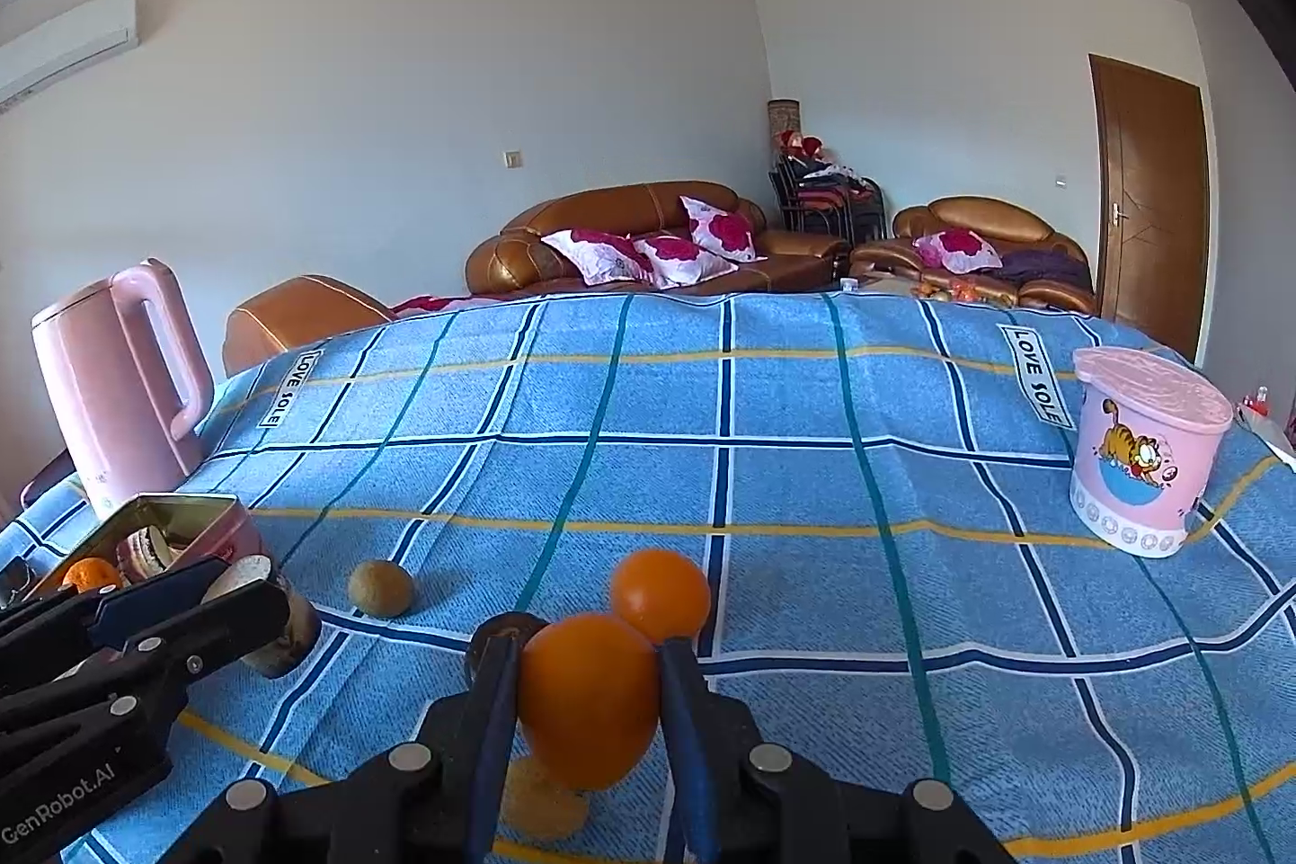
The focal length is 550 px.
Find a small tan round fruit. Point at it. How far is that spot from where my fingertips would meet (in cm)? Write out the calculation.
Where the fingertips would meet: pixel (588, 660), depth ~ 12.9 cm
Small tan round fruit: pixel (379, 585), depth ~ 22.6 cm
Ahead = object depth - fingertip depth = 22.6 - 12.9 = 9.7 cm
Right of the fingertips ~ -8.9 cm
Down from the fingertips ~ -0.3 cm
Total distance = sqrt(ahead**2 + right**2 + down**2) = sqrt(9.7**2 + (-8.9)**2 + (-0.3)**2) = 13.2 cm
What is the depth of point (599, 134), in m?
2.62
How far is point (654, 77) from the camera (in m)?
2.67
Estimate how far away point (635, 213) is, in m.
2.62
